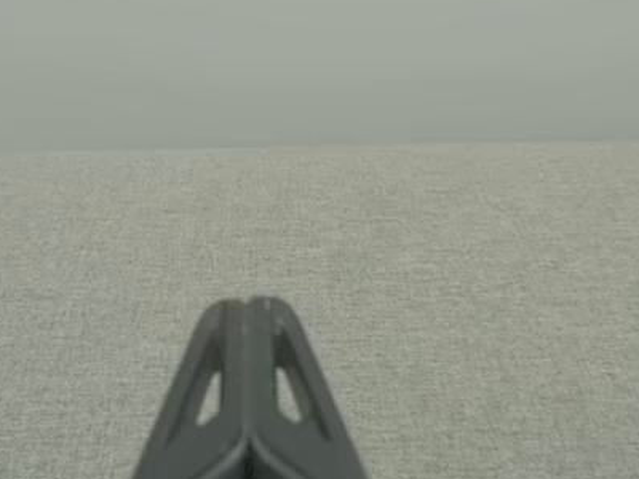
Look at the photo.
larger camera distance the point at (194,31) or the point at (543,376)	point at (194,31)
real distance the point at (85,417) to the point at (194,31) (inches)	17.7
the point at (138,382) depth from viewpoint (inches)	11.3
larger camera distance the point at (67,320) or the point at (85,417)	point at (67,320)
nearest pick (the point at (197,2), the point at (508,360))	point at (508,360)
